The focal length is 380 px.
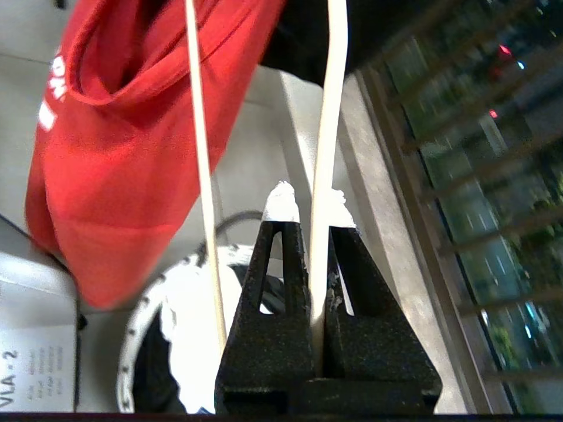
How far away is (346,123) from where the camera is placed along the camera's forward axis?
0.934 meters

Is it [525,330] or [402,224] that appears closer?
[525,330]

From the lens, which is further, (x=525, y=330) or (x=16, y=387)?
(x=525, y=330)

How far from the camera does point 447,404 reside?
2.426 feet

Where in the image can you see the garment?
(117,146)

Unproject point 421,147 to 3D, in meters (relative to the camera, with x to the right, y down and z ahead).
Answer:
(0.316, -0.143, 0.862)

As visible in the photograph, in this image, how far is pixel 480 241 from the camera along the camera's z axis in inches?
29.62

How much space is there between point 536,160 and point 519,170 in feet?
0.109

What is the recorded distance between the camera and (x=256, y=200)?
1.095 m

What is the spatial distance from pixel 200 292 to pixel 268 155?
29.08 inches

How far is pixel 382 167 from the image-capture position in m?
0.899

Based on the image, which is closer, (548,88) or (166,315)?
(166,315)

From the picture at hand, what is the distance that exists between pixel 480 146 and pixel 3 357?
852 millimetres

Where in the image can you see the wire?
[326,146]

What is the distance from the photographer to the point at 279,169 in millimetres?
1196

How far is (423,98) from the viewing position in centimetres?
85.4

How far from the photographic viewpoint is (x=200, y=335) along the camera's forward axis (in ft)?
1.616

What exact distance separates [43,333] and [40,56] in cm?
82.6

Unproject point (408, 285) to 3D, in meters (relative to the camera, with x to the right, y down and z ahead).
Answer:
(0.264, 0.157, 0.793)
